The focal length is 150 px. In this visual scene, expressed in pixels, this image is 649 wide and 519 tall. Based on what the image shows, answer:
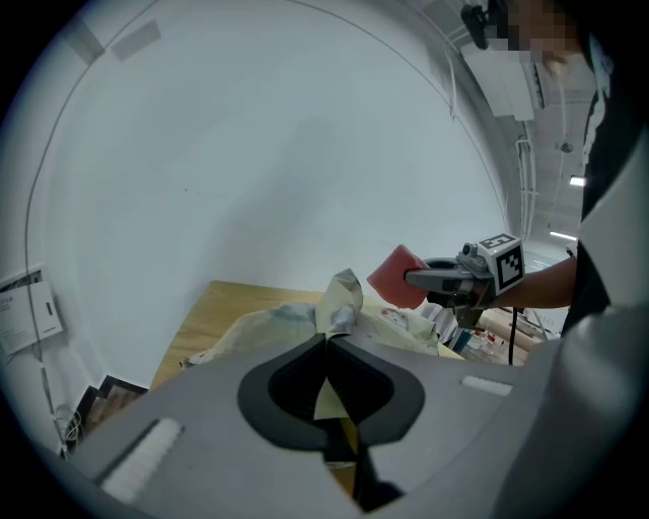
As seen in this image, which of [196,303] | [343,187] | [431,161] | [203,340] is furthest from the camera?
[431,161]

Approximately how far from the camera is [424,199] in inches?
26.74

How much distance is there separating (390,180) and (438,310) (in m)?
0.821

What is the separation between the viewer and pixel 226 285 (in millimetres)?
411

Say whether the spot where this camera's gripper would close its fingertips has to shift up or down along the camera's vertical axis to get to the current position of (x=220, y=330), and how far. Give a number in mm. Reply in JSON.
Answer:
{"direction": "down", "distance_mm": 81}

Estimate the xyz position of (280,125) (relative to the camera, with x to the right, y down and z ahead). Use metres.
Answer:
(-0.139, -0.414, 0.377)

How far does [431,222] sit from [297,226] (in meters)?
0.736

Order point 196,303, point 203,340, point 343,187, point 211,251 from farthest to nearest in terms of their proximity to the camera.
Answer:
point 343,187, point 211,251, point 196,303, point 203,340

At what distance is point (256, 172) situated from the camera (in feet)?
1.287

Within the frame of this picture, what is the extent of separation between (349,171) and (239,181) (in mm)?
363

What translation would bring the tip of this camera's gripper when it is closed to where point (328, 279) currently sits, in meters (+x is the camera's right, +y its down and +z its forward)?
(0.003, 0.028, 0.460)

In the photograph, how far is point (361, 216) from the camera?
559 mm

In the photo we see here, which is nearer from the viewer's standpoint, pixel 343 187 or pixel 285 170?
pixel 285 170

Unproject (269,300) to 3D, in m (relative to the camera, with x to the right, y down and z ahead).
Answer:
(-0.157, 0.121, 0.407)

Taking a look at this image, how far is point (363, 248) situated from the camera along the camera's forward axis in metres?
0.598

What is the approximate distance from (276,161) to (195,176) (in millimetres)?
243

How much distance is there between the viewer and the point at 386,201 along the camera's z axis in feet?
1.930

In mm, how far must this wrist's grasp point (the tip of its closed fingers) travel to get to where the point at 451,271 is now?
208

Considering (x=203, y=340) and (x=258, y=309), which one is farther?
(x=258, y=309)

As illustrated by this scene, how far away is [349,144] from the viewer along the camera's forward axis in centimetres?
47.3

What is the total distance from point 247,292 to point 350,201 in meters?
0.454

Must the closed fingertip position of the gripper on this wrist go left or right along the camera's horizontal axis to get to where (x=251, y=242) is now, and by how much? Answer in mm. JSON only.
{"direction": "left", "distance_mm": 231}

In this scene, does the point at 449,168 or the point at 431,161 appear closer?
the point at 431,161

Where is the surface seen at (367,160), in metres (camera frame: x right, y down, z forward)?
(0.162, -0.370, 0.514)

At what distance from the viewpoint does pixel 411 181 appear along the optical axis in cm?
61.9

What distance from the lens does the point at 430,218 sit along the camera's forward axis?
0.730 m

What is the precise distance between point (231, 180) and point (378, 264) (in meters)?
0.625
